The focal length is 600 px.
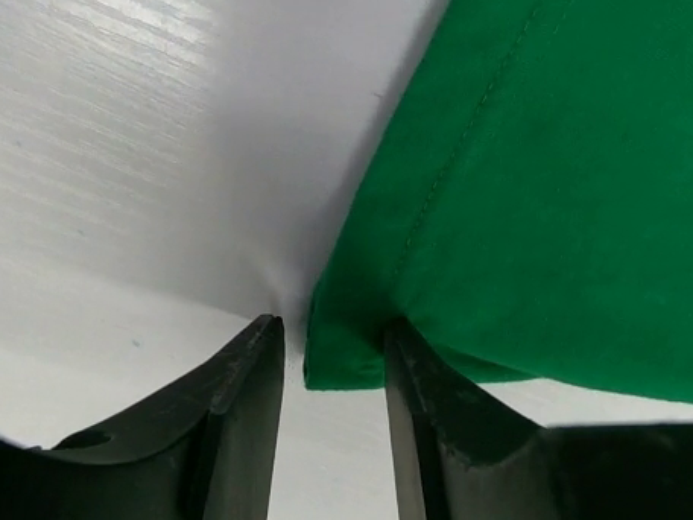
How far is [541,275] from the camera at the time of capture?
14.0cm

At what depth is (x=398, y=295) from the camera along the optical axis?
5.61 inches

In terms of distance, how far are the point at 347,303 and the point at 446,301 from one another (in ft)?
0.08

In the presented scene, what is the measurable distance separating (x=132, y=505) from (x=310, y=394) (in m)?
0.11

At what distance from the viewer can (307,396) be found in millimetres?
168

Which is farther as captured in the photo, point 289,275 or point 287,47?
point 289,275

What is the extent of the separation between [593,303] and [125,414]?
0.11m

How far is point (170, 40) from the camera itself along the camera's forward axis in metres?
0.11

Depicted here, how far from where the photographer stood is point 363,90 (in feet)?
0.39

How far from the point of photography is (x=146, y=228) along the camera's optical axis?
5.33 inches

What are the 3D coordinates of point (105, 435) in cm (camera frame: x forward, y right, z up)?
(7.9, -3.2, -2.3)

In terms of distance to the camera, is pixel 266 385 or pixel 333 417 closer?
pixel 266 385

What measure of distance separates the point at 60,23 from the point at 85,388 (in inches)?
3.87

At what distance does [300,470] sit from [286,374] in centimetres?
4.3

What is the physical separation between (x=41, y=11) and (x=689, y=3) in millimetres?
118

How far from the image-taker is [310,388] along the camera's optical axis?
6.37 inches

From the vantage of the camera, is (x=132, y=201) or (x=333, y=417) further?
(x=333, y=417)

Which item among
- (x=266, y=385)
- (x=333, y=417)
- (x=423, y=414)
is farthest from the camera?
(x=333, y=417)

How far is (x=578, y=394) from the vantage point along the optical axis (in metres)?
0.17

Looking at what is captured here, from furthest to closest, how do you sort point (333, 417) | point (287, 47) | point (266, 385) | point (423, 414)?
1. point (333, 417)
2. point (266, 385)
3. point (287, 47)
4. point (423, 414)

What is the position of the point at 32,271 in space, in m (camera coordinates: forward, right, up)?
(0.142, -0.075, -0.003)

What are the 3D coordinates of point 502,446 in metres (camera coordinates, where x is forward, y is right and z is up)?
(0.072, 0.019, -0.023)

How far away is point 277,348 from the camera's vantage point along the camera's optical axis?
0.470 feet
